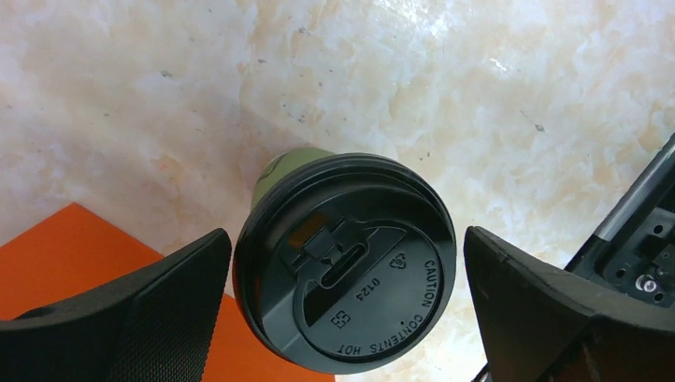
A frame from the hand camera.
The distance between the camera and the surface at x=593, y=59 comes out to 0.249 metres.
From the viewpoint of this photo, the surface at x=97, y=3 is 0.225 metres away.
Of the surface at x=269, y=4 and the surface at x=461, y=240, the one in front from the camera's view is the surface at x=269, y=4.
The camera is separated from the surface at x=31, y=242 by 0.215 metres.
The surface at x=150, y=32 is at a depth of 0.231 metres.
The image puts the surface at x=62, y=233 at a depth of 0.233 metres.
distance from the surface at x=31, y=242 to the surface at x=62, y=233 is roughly 0.019 metres
